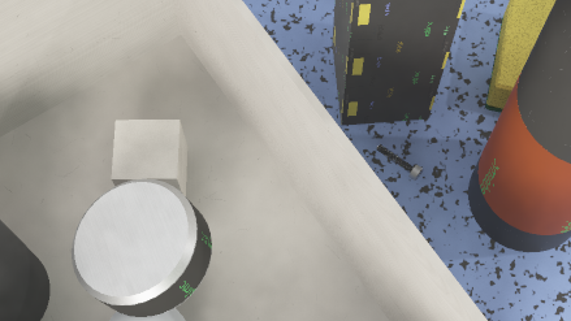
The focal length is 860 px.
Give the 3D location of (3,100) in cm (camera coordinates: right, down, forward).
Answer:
(-20.2, -4.2, 62.8)

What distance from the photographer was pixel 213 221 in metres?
0.63

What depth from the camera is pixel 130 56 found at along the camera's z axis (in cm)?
67.9

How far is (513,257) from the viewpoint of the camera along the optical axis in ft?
2.03

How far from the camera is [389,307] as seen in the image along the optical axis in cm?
57.7

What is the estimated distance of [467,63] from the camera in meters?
0.69

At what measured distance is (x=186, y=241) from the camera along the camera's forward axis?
524 mm

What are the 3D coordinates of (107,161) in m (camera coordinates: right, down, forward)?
(-0.134, 0.001, 0.652)

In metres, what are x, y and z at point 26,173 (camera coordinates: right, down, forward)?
(-0.193, 0.010, 0.649)

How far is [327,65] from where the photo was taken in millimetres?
686

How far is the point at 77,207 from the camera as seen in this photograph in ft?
2.09

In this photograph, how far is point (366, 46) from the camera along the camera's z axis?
559 mm
